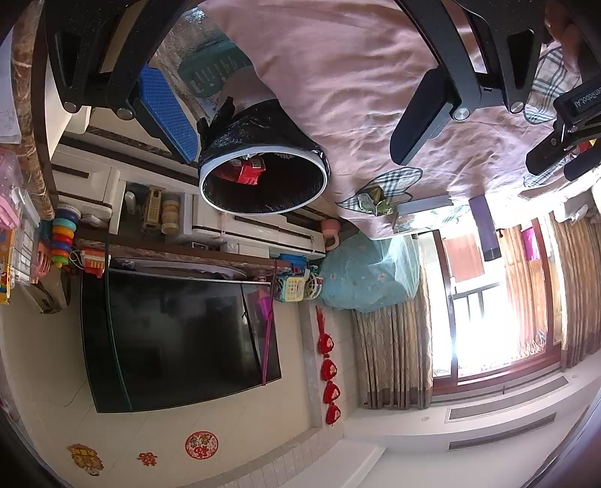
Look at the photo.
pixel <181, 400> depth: 85.8 cm.
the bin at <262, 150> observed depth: 26.5 cm.
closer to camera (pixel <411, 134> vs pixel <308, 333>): Pixel <411, 134>.
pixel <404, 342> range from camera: 220.4 cm.
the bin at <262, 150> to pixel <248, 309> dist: 133.5 cm.
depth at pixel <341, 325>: 246.8 cm.
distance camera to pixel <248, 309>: 142.2 cm.
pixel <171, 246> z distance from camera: 93.4 cm.
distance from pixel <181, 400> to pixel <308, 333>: 128.9 cm.
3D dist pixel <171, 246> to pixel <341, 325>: 213.9 cm.
